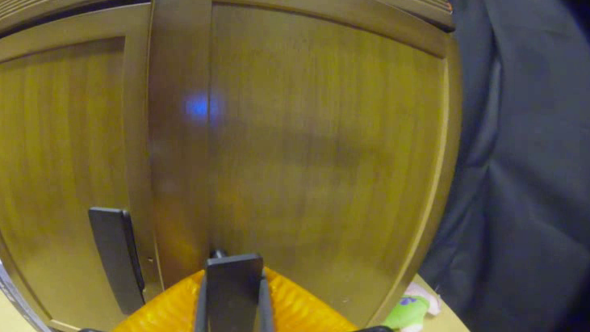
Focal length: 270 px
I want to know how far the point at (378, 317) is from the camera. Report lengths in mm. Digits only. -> 323
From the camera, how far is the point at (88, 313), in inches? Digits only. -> 8.2
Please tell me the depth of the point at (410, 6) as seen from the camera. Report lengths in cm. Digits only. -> 17.6
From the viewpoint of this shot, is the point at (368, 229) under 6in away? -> Nope
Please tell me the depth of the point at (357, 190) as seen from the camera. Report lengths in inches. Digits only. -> 8.6
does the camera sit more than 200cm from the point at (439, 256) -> Nope
